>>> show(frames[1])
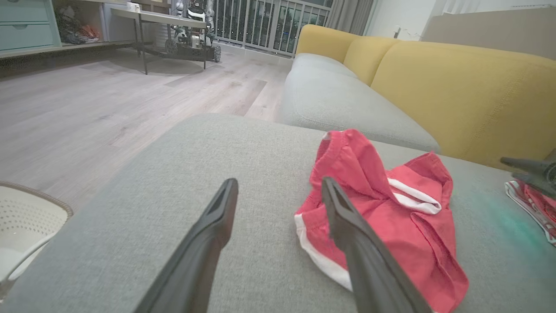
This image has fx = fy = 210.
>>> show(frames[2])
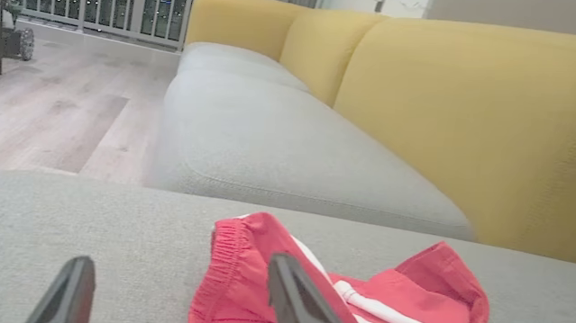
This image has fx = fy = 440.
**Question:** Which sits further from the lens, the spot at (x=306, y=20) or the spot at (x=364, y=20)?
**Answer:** spot at (x=306, y=20)

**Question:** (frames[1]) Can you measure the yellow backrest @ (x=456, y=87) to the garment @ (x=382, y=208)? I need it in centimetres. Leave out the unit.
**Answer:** 83.1

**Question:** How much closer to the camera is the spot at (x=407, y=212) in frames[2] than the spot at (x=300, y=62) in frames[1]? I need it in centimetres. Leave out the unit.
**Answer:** 110.0

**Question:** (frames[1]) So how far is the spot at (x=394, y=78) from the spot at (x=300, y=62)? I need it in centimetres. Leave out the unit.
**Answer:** 90.7

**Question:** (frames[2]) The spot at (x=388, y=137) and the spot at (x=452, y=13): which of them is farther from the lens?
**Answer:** spot at (x=452, y=13)

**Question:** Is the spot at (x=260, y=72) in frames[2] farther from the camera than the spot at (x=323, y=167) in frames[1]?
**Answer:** yes

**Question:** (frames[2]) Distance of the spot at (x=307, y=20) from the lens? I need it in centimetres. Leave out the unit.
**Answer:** 267.4

